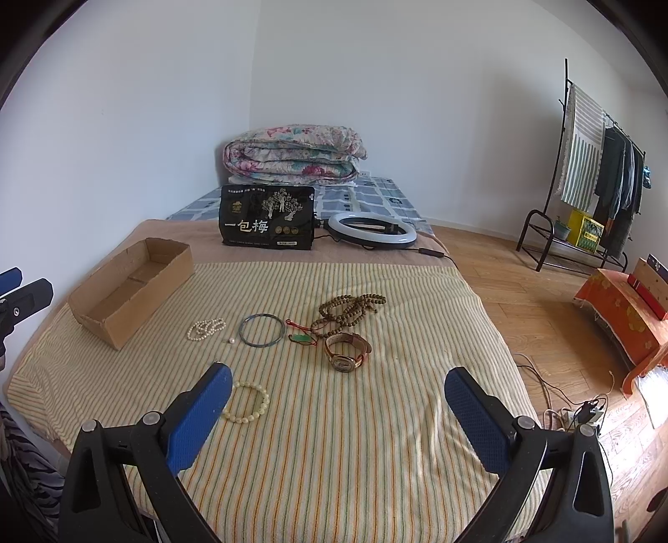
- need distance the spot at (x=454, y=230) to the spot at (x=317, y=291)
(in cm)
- 173.0 cm
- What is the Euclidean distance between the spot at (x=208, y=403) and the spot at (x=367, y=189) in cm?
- 135.6 cm
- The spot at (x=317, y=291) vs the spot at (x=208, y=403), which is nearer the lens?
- the spot at (x=208, y=403)
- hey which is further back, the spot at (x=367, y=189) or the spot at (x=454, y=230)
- the spot at (x=454, y=230)
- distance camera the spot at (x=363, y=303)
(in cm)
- 43.5 cm
